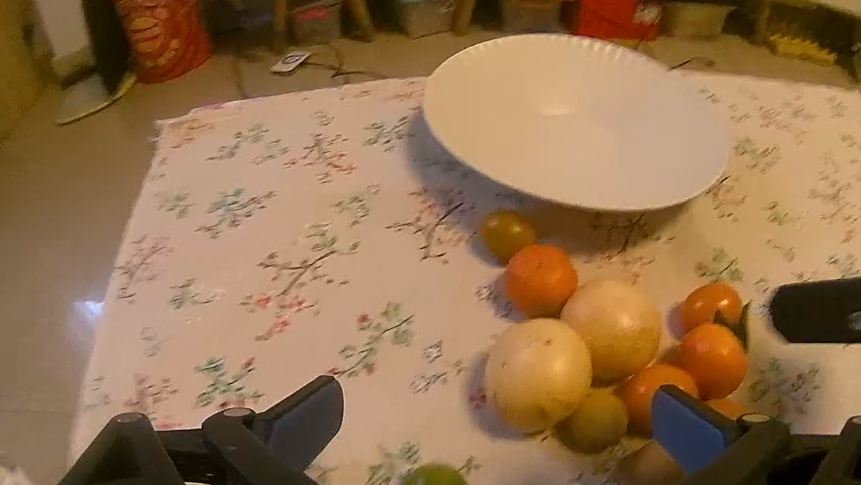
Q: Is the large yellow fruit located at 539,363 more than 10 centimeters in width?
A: No.
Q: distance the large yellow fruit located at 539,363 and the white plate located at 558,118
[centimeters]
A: 23.0 centimeters.
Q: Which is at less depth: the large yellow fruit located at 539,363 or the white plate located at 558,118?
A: The large yellow fruit.
